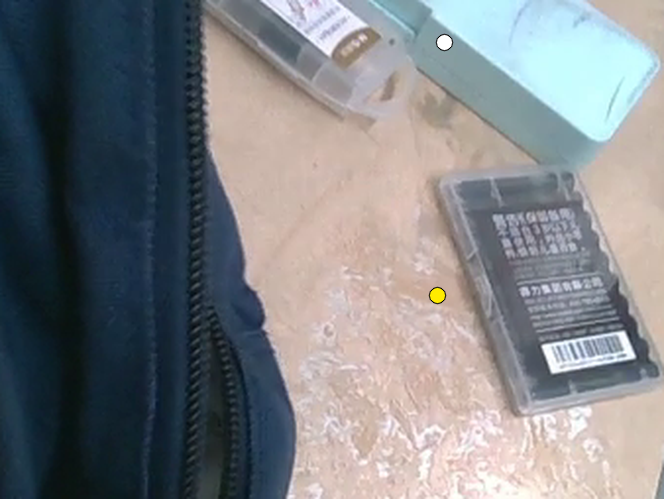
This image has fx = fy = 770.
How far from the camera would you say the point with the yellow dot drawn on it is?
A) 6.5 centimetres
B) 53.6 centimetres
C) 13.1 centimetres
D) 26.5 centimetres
D
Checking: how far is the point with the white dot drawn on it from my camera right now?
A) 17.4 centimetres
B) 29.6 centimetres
B
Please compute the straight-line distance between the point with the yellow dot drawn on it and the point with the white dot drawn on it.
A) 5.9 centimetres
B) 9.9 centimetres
B
